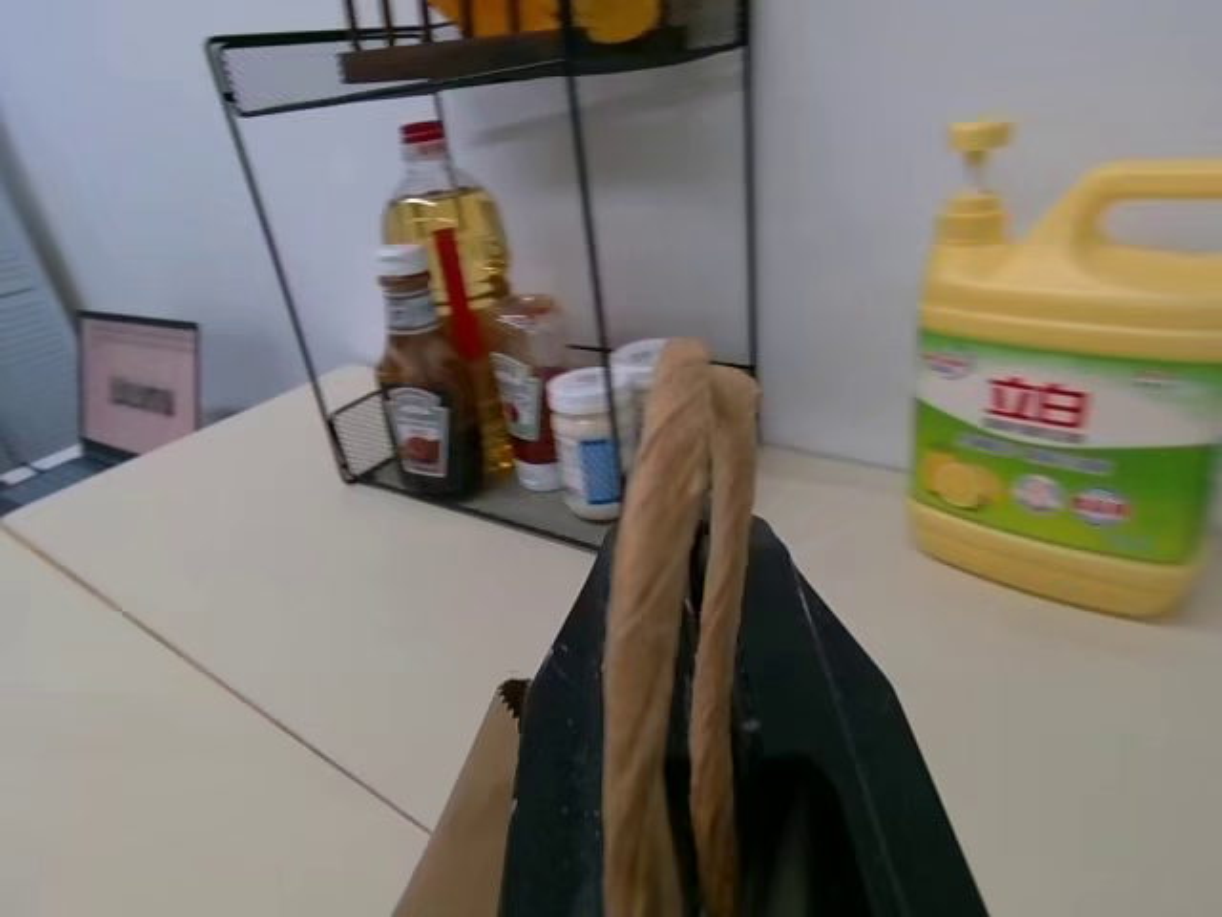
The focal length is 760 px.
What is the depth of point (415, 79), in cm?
42.5
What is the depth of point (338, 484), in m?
0.638
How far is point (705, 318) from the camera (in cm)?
57.9
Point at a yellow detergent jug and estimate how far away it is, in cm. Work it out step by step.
Position in the image: (1066, 438)
Endpoints: (1039, 592), (1101, 169)
Size in pixels = √((1101 - 1039)² + (592 - 169)²) = 428 px
Actual size ≈ 21.8 cm
Distance from the camera = focal length · actual size / size in pixels = 760 · 21.8 / 428 = 38.7 cm
